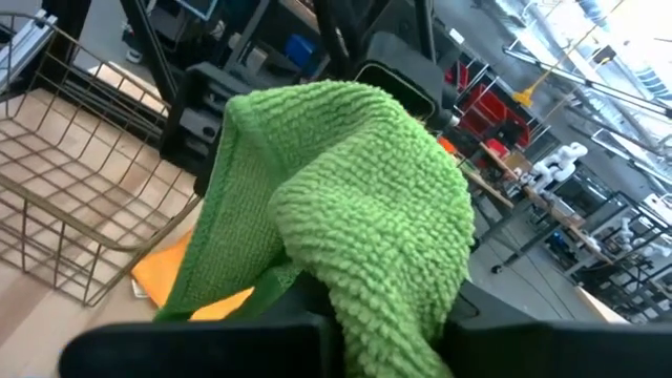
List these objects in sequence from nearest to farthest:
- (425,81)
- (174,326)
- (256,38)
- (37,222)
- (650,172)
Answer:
1. (174,326)
2. (425,81)
3. (37,222)
4. (256,38)
5. (650,172)

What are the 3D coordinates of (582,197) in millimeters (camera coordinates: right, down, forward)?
(3374, 98, 4681)

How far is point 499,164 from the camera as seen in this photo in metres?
3.731

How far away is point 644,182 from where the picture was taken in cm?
444.6

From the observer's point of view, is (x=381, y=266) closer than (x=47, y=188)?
Yes

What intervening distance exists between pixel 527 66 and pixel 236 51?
412.9 centimetres

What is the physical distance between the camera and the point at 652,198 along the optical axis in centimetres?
442.8

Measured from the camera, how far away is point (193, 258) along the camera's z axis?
11.7 centimetres

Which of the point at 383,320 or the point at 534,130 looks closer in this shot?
the point at 383,320

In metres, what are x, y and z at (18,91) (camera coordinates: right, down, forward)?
(-0.417, -0.129, 0.441)

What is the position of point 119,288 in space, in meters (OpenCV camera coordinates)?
(-0.223, 0.099, 0.344)

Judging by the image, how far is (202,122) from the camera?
0.174 metres

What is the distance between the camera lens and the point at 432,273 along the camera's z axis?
70 mm

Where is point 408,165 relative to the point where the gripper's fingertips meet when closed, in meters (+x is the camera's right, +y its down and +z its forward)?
(0.006, -0.025, -0.028)

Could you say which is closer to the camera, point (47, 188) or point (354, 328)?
point (354, 328)

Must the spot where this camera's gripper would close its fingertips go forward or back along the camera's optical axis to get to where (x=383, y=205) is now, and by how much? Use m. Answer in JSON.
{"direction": "back", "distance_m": 0.032}

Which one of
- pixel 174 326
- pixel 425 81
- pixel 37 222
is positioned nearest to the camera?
pixel 174 326

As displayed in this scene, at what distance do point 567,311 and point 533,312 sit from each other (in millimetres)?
1009

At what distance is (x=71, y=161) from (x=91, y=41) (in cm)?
231.6

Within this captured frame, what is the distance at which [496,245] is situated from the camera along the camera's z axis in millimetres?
4173

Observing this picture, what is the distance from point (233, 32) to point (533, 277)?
14.253 ft

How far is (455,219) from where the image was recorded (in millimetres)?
77

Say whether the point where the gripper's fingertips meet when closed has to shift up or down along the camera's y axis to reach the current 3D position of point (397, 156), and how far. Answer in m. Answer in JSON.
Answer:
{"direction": "up", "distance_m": 0.027}

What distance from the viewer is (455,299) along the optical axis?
0.218 ft

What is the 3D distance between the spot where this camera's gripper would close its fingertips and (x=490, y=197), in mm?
3636

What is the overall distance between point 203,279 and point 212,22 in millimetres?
2575

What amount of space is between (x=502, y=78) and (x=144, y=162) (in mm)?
5248
